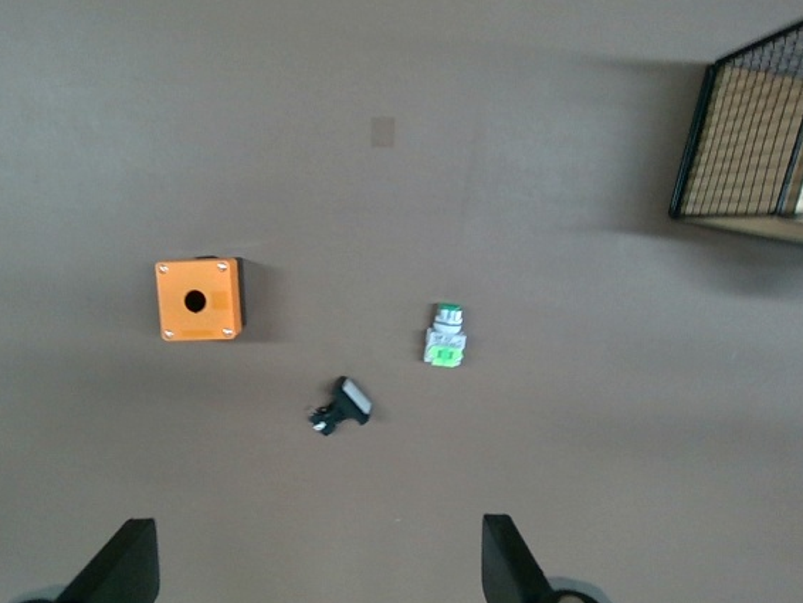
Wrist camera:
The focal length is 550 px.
From the tips of the fingers, how far forward along the approach axis is the green-capped button at (444, 336)? Measure in centimetres. No need to be exact. -> 41
The green-capped button at (444, 336) sideways from the fingers: how far? Measure in centimetres. No need to be exact. Count left as positive. -> -10
